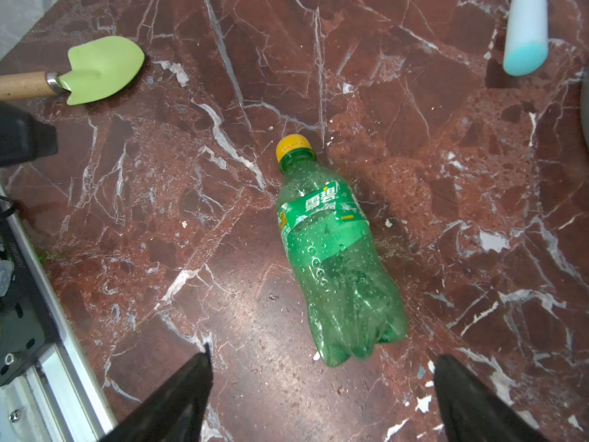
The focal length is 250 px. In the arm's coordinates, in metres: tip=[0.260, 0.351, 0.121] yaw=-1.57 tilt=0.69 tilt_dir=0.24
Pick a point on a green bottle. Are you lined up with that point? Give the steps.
Green bottle: pixel (357, 316)
Where the gripper would land if lowered vertically: (334, 335)
Error right in the image: about 0.013 m
Error up in the image: about 0.009 m
Image right, in the arm's axes = (cos(yaw), sin(yaw)) = (cos(-1.57), sin(-1.57)) = (0.001, -1.000)
Image up, in the arm's axes = (-sin(yaw), cos(yaw)) = (1.000, 0.001)
Move = error right * image right + error up * image up = 0.013 * (0.001, -1.000) + 0.009 * (1.000, 0.001) = (0.009, -0.013) m
Target = tip + move = (0.260, 0.351) + (0.009, -0.013) = (0.269, 0.338) m
Distance to move = sqrt(0.009^2 + (-0.013)^2) = 0.016 m
Lined up (within 0.02 m)? 0.016 < 0.02, so yes
